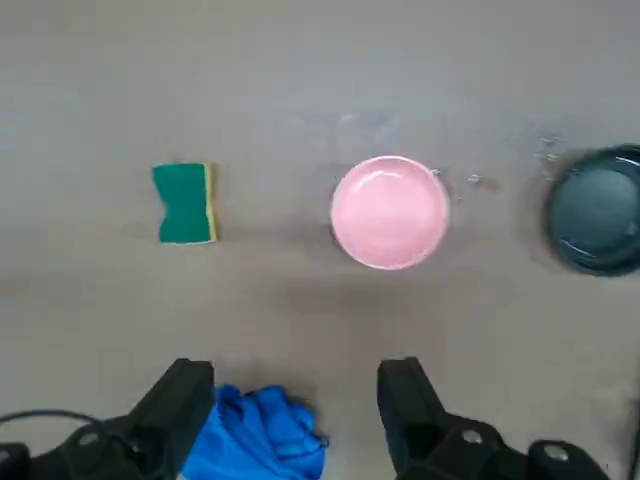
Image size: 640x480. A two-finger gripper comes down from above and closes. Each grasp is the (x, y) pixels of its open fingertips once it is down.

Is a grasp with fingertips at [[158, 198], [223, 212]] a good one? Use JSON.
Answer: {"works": true}

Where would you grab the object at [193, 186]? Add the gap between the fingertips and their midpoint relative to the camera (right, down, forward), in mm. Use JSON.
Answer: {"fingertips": [[160, 203], [221, 200]], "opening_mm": 83, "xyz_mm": [-175, -55, 509]}

